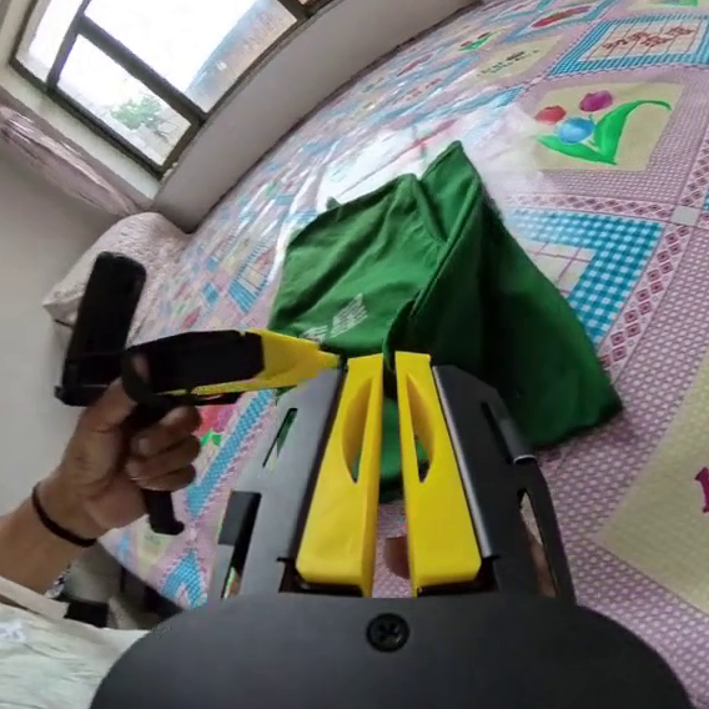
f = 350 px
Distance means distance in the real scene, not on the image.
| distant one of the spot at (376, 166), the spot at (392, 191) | The spot at (376, 166) |
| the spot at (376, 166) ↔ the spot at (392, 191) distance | 0.236 meters |
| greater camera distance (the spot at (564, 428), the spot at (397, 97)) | The spot at (397, 97) |
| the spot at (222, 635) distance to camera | 0.044 meters |
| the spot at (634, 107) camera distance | 0.267 meters |
